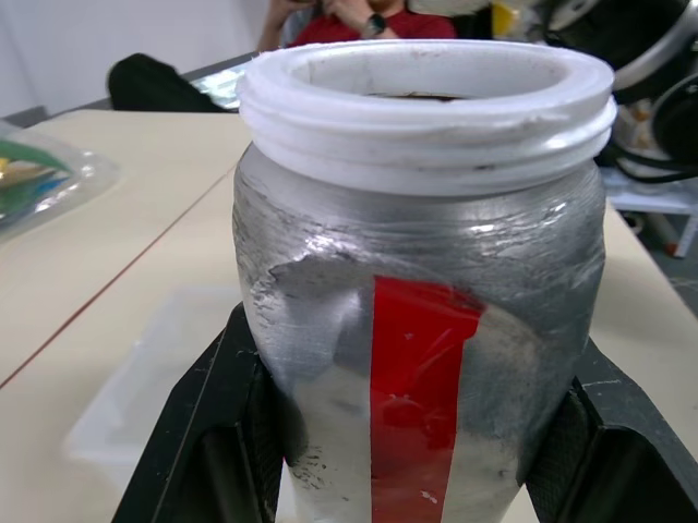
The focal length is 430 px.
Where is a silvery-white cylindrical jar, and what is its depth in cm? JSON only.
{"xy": [408, 405], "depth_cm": 5.6}
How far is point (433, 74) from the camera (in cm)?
7.1
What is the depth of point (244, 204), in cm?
5.9
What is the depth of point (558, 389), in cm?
6.1
